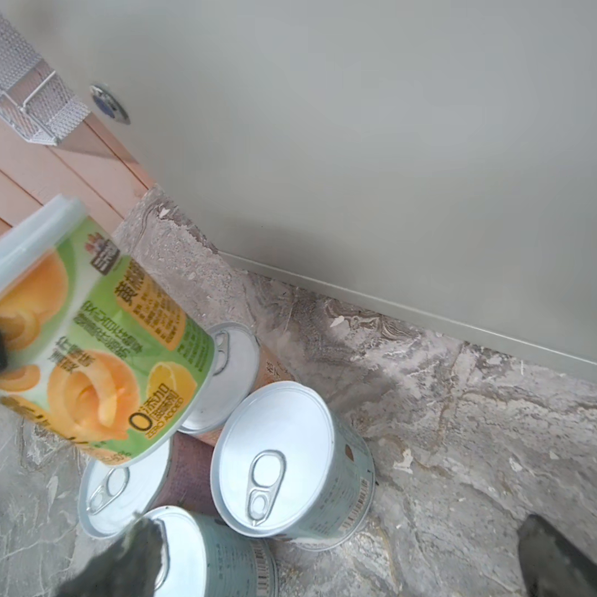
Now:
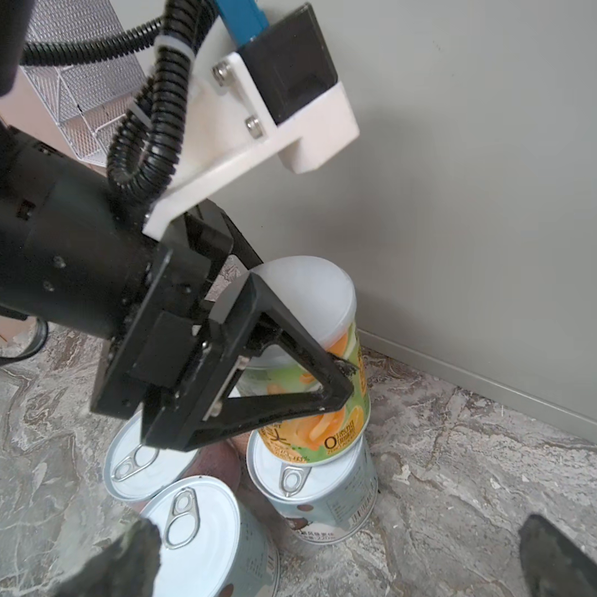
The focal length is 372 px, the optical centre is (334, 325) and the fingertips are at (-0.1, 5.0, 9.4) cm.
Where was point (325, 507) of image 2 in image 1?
[304, 531]
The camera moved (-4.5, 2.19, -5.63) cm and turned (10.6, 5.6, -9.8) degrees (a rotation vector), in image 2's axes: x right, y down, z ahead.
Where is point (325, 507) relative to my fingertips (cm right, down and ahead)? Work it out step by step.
Same point in image 1: (304, 531)
Lens distortion: small
Corrected for the turn = (304, 531) rotated by (-10.6, -5.6, 9.8) degrees = (214, 624)
Parallax in y = 624 − 507 = 117 px
Pixels from centre = 624 − 325 = 299 px
Depth = (focal length × move down − pixels from centre × move ahead) / parallax = (372 × 2.19 − 299 × (-5.63)) / 117 = (814.68 − (-1683.37)) / 117 = 2498.05 / 117 = 21.4 cm
Right of the camera ≈ -0.5 cm
Down from the camera ≈ 9.8 cm
From the fingertips = (right, down, depth) − fingertips = (-0.5, 9.8, 21.4) − (-0.1, 5.0, 9.4) = (-0.4, 4.8, 12.0) cm
If I closed now, would that point be between the fingertips? no
